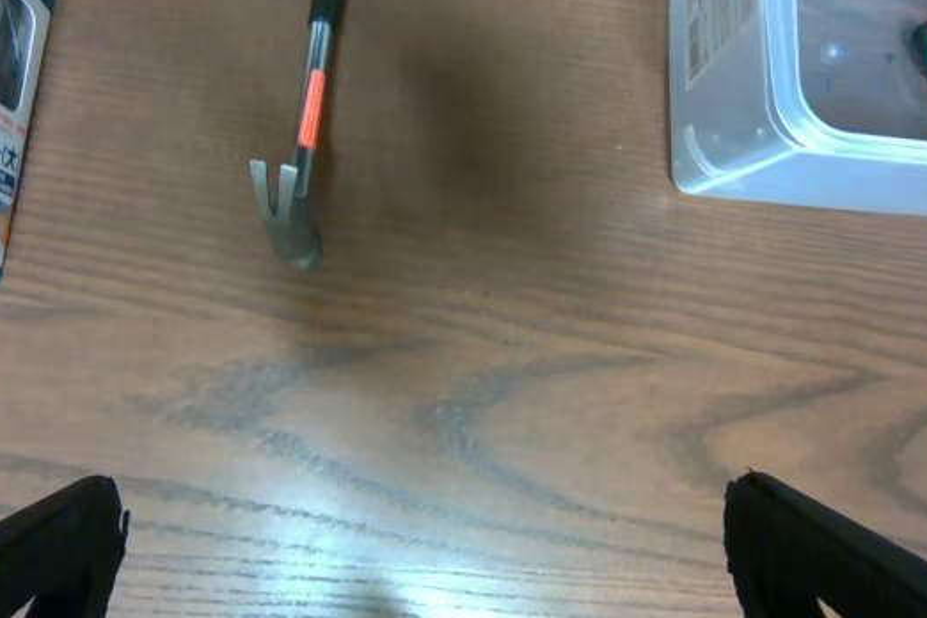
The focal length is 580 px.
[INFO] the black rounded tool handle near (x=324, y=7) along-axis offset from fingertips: 21.1 cm
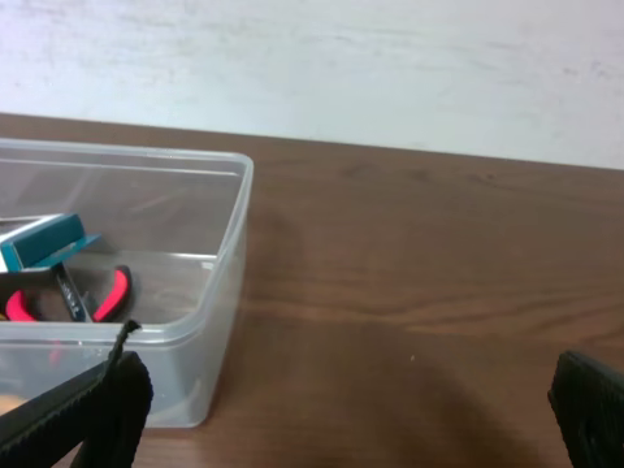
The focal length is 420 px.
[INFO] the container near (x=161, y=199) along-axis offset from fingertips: 25.3 cm
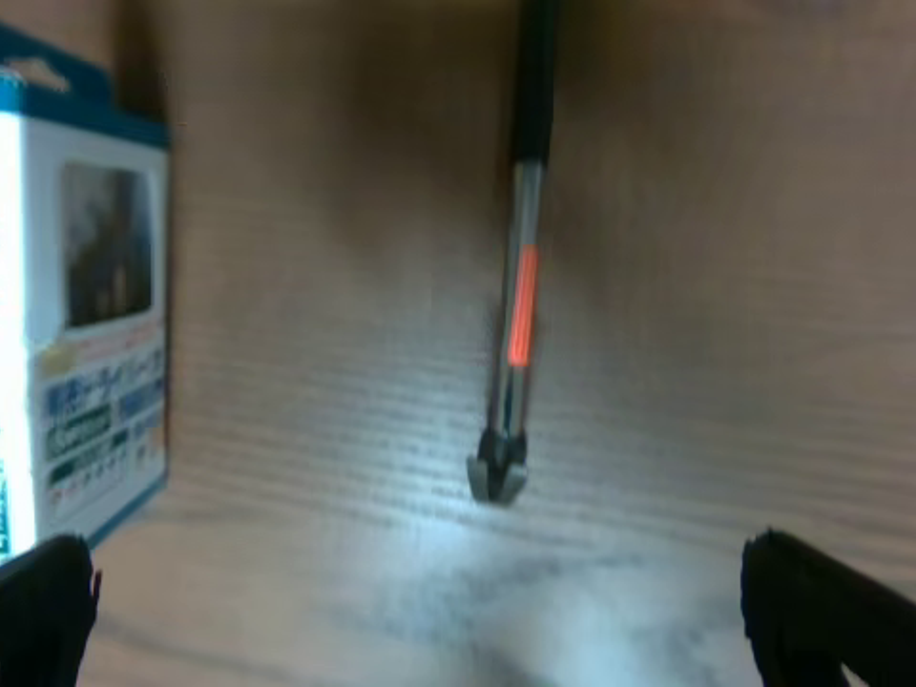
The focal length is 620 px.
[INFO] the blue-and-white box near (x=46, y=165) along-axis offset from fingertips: 8.2 cm
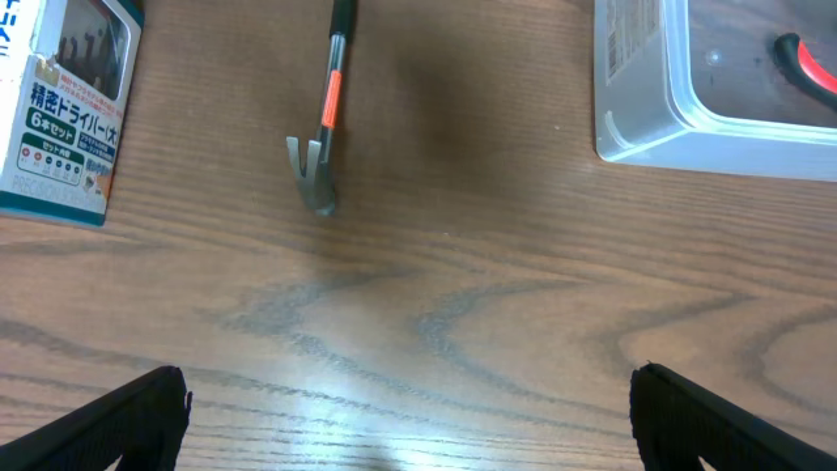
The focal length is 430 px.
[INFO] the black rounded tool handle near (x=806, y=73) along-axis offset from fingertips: 23.3 cm
